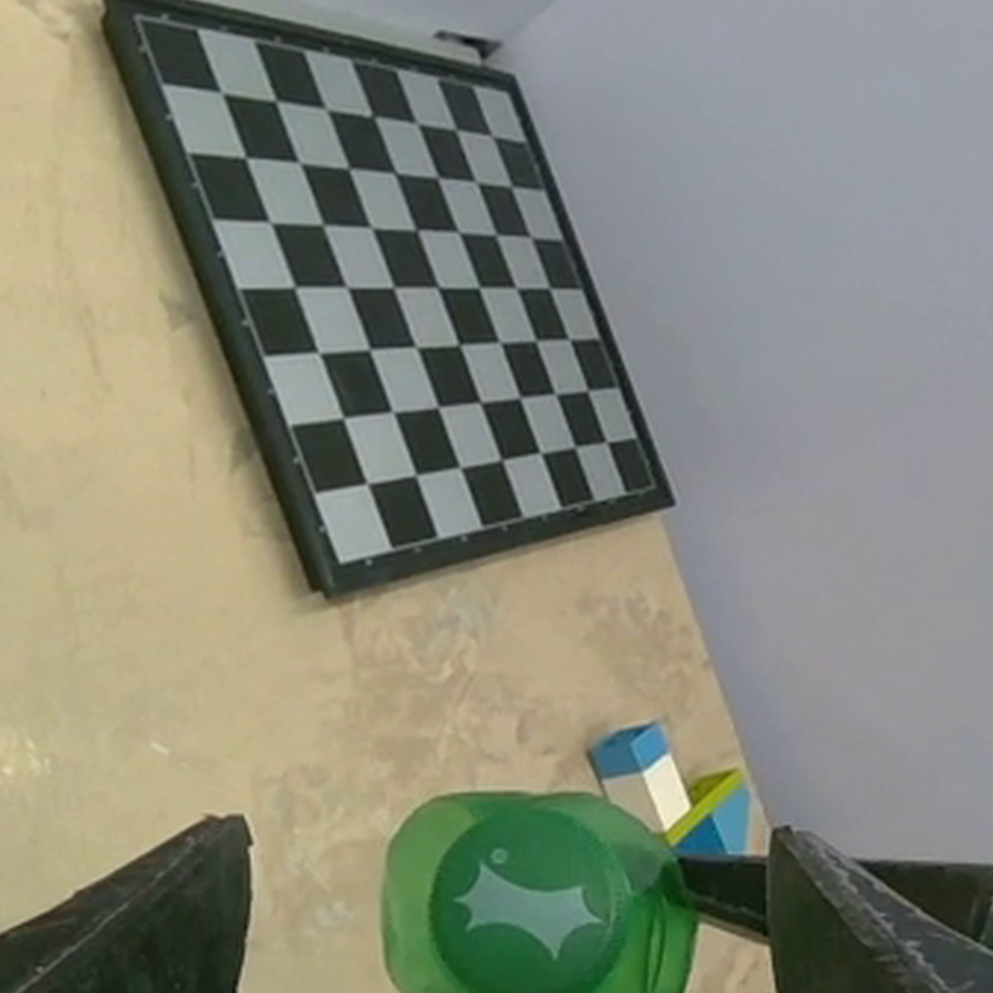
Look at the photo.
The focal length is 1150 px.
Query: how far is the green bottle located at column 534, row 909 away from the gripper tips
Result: 2.4 cm.
